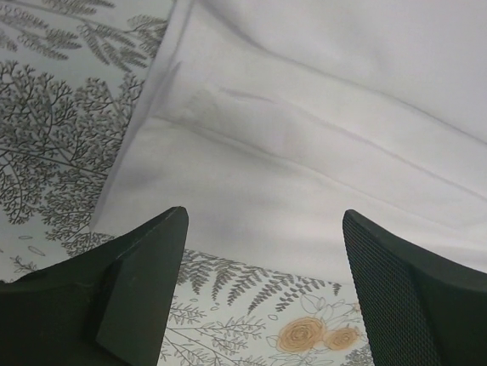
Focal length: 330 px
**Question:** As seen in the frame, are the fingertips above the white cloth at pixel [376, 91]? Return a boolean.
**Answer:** false

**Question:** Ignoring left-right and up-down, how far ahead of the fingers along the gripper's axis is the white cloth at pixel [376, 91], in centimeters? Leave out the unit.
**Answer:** 7.1

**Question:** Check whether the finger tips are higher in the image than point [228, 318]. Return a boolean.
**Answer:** true

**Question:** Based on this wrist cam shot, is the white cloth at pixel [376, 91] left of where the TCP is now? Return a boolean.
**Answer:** false

